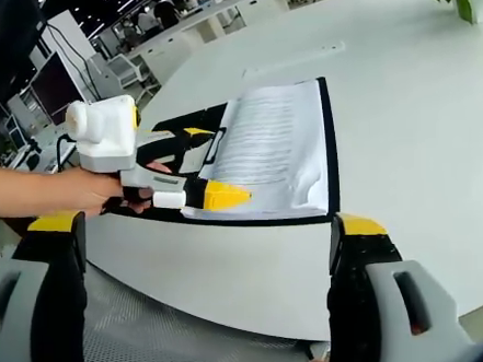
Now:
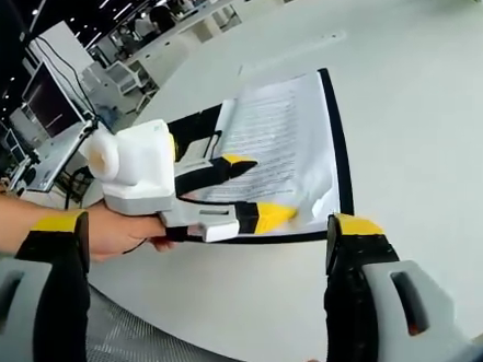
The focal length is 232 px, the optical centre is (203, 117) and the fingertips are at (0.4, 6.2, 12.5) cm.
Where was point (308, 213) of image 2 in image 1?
[300, 200]
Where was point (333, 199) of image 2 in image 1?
[321, 191]
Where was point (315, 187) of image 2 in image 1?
[305, 179]
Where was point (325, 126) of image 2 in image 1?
[319, 127]
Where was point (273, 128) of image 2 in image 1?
[271, 125]
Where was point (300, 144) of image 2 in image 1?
[295, 142]
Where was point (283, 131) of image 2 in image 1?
[280, 129]
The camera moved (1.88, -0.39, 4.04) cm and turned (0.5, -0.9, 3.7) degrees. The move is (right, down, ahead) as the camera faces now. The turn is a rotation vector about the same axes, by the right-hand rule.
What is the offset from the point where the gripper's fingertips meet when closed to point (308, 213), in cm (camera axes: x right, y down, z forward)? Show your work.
Same point in image 1: (300, 200)
Lens distortion: too large to triangulate
Depth: about 20.1 cm
Right of the camera: about 10.5 cm
Down from the camera: about 9.6 cm
Offset = (right, down, depth) - fingertips = (10.5, 9.6, 20.1) - (0.4, 6.2, 12.5) = (10.1, 3.4, 7.6) cm
Would the fingertips close on that exact spot? no
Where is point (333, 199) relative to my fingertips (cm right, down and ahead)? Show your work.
Same point in image 1: (321, 191)
Lens distortion: too large to triangulate
Depth: about 19.9 cm
Right of the camera: about 13.3 cm
Down from the camera: about 8.4 cm
Offset = (right, down, depth) - fingertips = (13.3, 8.4, 19.9) - (0.4, 6.2, 12.5) = (12.9, 2.2, 7.4) cm
Would the fingertips close on that exact spot? no
